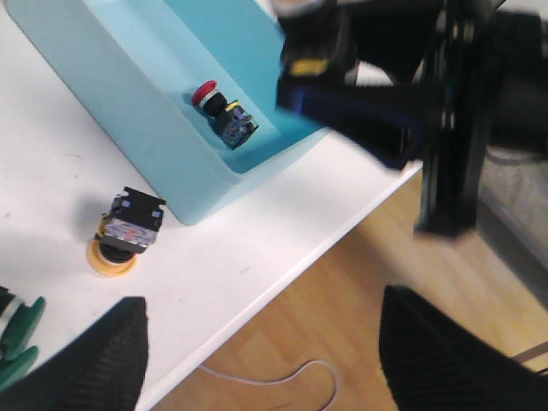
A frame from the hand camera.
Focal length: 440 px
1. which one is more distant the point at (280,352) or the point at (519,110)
point at (280,352)
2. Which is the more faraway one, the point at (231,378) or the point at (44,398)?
point at (231,378)
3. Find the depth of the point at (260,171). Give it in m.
0.375
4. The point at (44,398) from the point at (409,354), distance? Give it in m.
0.070
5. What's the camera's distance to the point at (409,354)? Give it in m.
0.096
